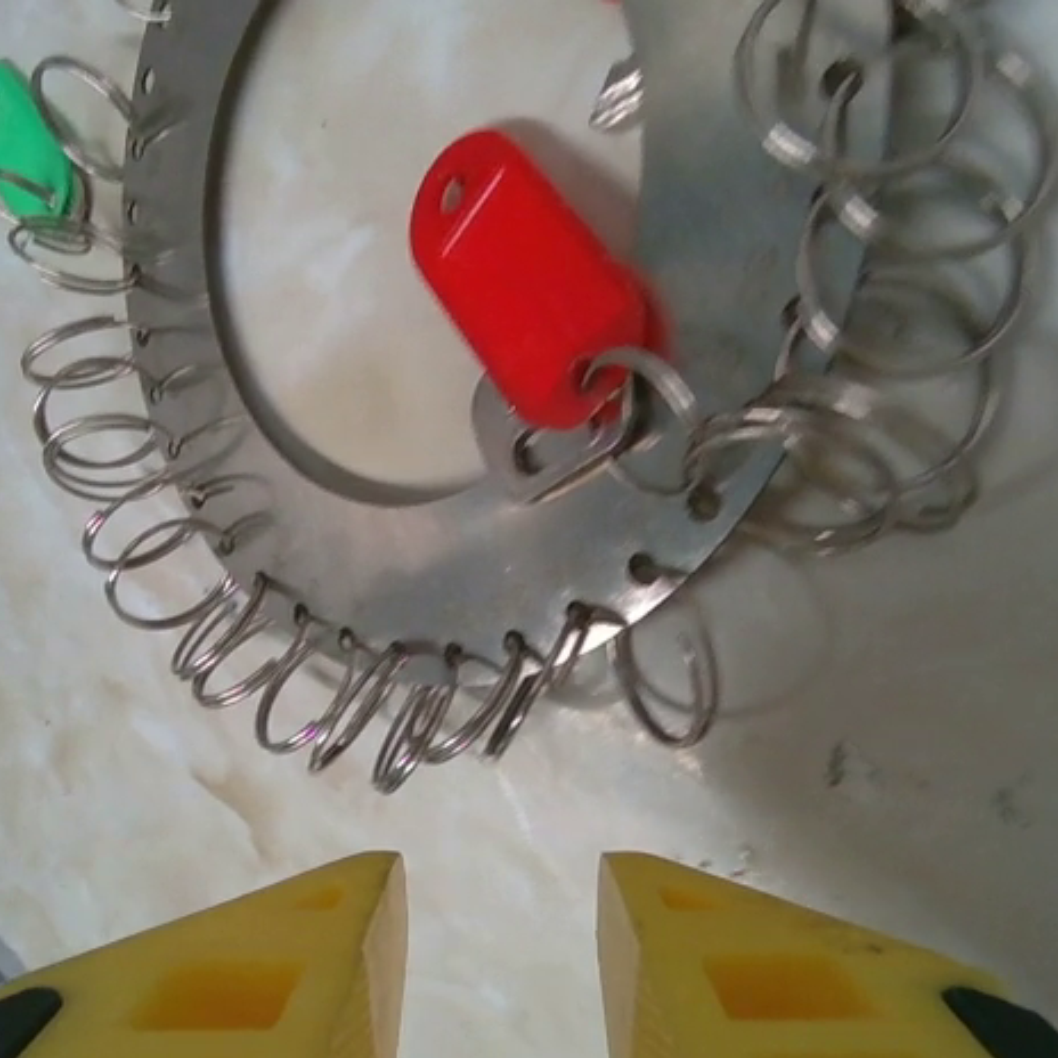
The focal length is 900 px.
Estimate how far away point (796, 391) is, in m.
0.103
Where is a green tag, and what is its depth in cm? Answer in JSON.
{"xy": [21, 142], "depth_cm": 18.5}
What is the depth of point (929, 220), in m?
0.094
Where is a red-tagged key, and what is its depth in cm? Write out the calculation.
Pixel: (525, 274)
Opposite edges: (463, 337), (590, 225)
Span in the image = sqrt((590 - 463)**2 + (337 - 225)**2) = 169 px
Real span ~ 2.1 cm
Distance from the camera = focal length * real span / span in the image = 900 * 2.1 / 169 = 11.2 cm
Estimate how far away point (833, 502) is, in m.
0.103
